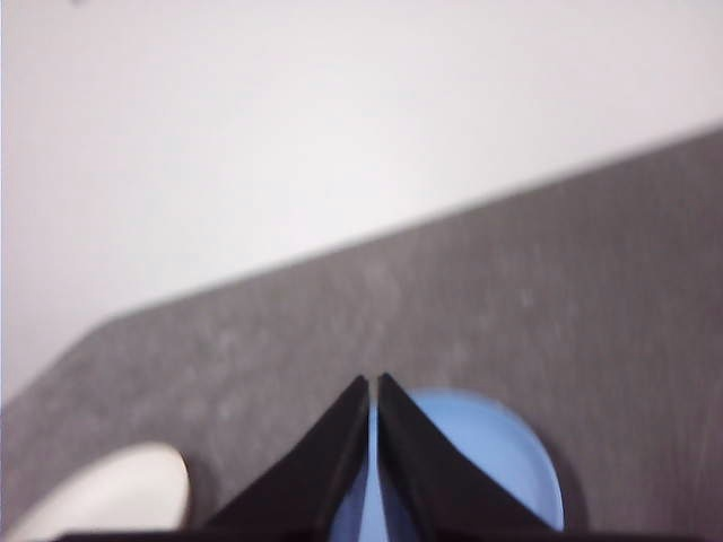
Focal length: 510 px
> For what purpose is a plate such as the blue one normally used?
Serving or holding food
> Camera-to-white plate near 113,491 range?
The white plate near 113,491 lies at roughly 46.0 cm from the camera.
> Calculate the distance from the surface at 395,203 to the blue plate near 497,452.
Between the surface at 395,203 and the blue plate near 497,452, the distance is 50.5 cm.
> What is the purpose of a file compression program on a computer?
It reduces the amount of storage space that files occupy.
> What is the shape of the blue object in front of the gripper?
The blue object is round.
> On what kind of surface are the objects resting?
A dark grey, flat surface
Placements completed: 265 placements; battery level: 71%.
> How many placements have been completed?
A total of 265 placements have been completed.
